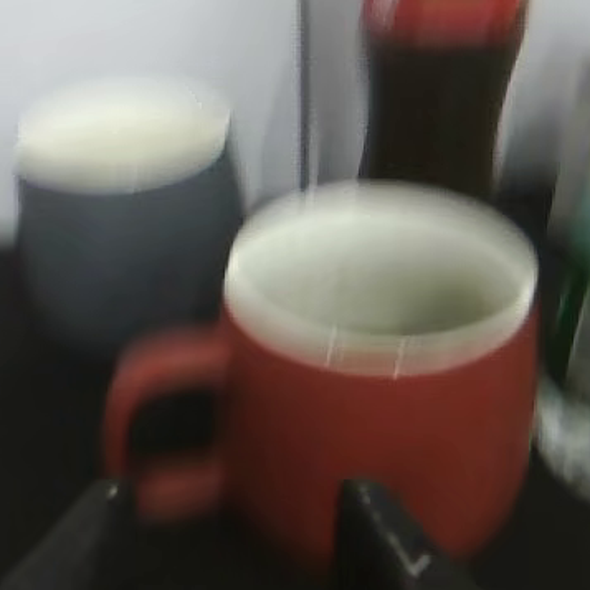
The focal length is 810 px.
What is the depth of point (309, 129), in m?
0.41
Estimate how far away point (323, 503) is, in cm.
20.1
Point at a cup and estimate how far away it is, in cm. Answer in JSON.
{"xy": [385, 380], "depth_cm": 17.9}
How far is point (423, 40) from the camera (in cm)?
28.1
